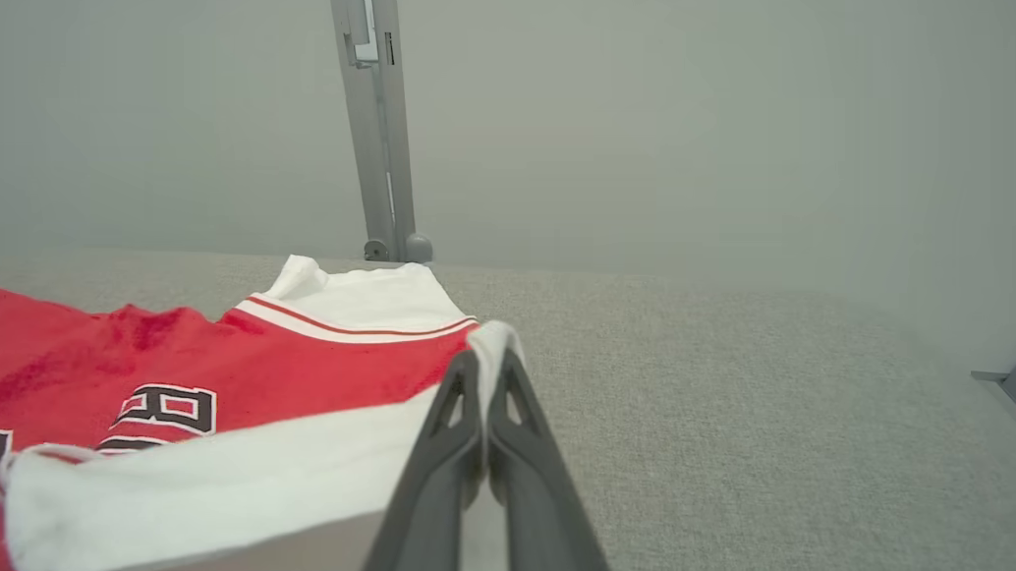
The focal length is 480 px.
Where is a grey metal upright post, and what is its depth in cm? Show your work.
Location: (373, 120)
Edges: (349, 121), (406, 113)
Size in pixels = √((406 - 349)² + (121 - 113)²) = 58 px
Actual size ≈ 6.7 cm
Depth = focal length · actual size / size in pixels = 480 · 6.7 / 58 = 55.4 cm
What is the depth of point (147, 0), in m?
0.50
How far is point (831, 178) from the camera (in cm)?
52.5
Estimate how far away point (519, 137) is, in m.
0.56
